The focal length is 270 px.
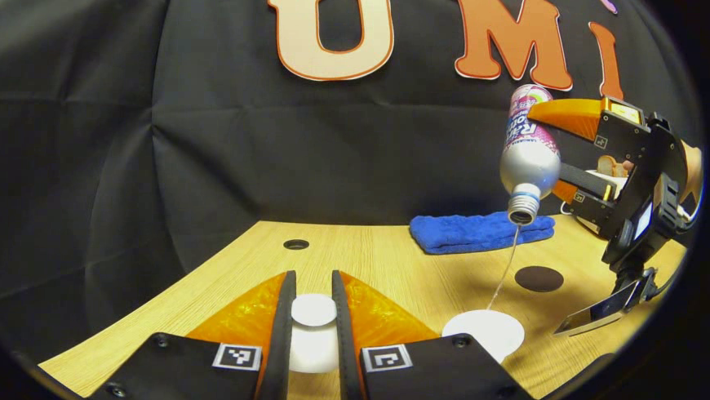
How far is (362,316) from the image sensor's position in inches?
4.16

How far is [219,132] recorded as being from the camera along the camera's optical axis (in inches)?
21.33

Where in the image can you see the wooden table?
[390,261]

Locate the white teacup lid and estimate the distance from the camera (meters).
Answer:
(313, 347), 0.088 meters

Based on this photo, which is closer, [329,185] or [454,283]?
[454,283]

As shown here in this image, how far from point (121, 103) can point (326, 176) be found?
0.53 meters

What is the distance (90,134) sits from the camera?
296mm

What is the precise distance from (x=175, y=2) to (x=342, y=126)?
624mm

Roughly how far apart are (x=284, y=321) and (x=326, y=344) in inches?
0.83

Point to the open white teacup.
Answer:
(484,331)

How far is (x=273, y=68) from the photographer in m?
0.50

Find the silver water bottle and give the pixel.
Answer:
(529, 147)

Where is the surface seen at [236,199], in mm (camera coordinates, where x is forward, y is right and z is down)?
(627, -306, 5)

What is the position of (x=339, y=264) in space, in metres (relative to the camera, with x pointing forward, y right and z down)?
(0.467, -0.026, 0.136)

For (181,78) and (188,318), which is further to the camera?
(181,78)

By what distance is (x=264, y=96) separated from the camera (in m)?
0.53

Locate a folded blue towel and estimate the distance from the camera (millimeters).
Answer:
(480, 231), 552 millimeters

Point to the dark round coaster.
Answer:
[539,278]

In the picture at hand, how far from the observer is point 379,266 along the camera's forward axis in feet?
1.53

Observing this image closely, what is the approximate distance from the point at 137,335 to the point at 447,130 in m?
0.70

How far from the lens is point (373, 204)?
2.144ft

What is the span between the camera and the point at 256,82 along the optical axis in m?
0.51

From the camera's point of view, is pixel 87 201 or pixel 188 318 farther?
pixel 87 201
